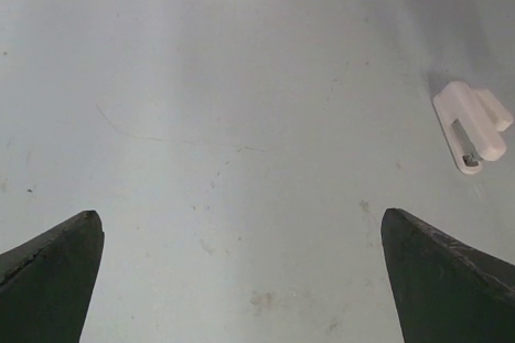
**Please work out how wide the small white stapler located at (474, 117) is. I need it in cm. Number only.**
7.5

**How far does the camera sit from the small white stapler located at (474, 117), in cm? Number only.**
52.6

